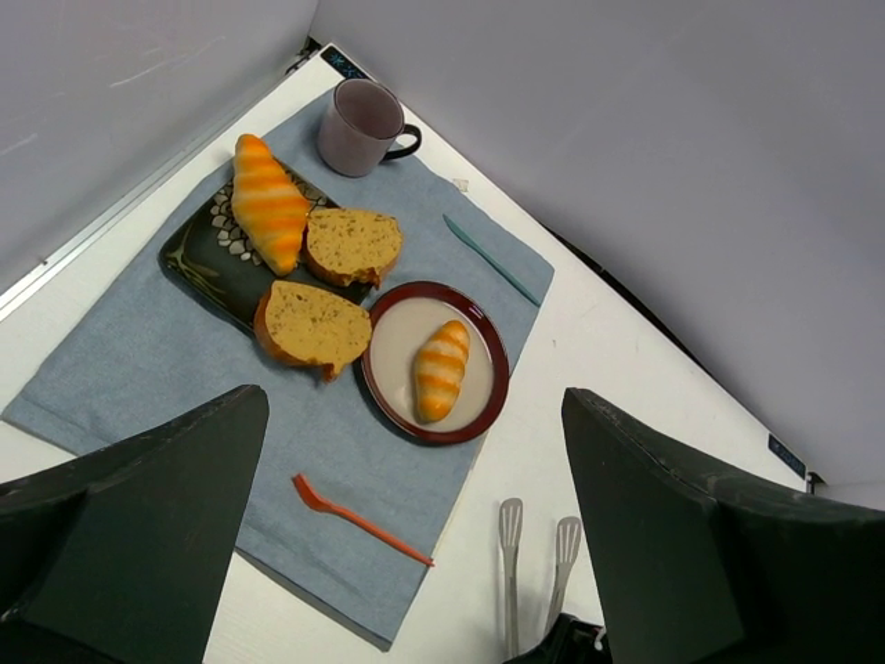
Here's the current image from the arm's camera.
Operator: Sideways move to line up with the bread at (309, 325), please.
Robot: Left 0.123m
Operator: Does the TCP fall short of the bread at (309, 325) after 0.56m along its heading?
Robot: No
